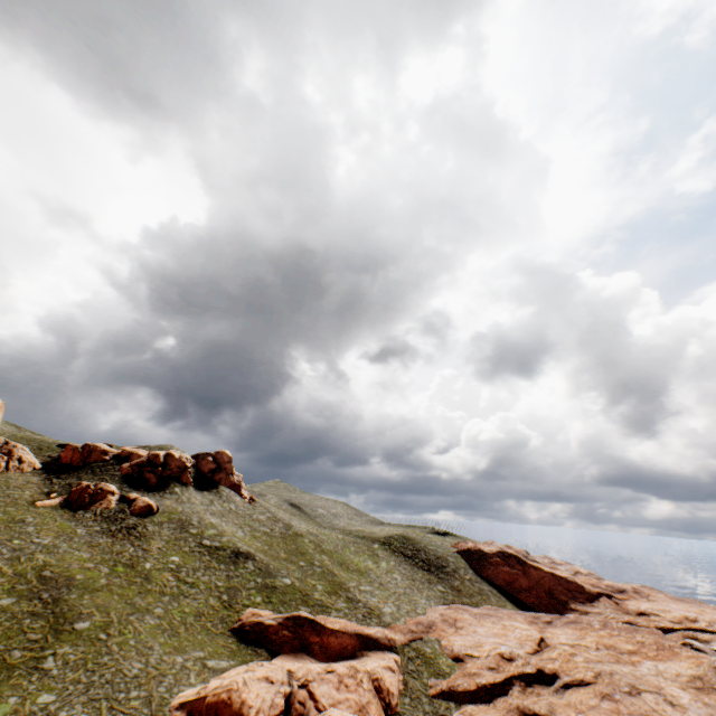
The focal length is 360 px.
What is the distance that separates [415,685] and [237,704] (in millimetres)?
19157

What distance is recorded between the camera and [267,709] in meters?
26.3

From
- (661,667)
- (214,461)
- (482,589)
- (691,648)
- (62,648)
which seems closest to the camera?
(62,648)

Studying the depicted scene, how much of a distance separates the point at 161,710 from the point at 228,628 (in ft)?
39.1

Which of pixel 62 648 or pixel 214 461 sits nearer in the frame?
pixel 62 648

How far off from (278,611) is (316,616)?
4.52 m

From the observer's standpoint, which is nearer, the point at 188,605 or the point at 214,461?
the point at 188,605

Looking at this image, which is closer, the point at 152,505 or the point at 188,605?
the point at 188,605

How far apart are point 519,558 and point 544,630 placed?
19791mm

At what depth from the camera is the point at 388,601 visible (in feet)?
165

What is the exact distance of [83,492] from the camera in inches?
2035

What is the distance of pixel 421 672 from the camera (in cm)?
3716

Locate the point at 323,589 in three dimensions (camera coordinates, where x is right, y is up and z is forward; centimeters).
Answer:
(-465, -3146, 4875)

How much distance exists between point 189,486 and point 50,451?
88.2ft

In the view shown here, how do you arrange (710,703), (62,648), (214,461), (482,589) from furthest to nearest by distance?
1. (214,461)
2. (482,589)
3. (710,703)
4. (62,648)

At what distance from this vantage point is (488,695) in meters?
34.5

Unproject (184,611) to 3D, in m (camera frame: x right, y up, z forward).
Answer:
(-18.09, -26.34, 37.22)

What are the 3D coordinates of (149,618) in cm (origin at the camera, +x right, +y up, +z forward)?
(-1992, -2484, 3419)

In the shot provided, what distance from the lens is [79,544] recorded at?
139 feet

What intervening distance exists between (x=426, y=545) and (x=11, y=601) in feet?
209

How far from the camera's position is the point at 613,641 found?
47375 millimetres

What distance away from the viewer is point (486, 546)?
79.6 metres

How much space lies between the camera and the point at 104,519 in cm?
4841
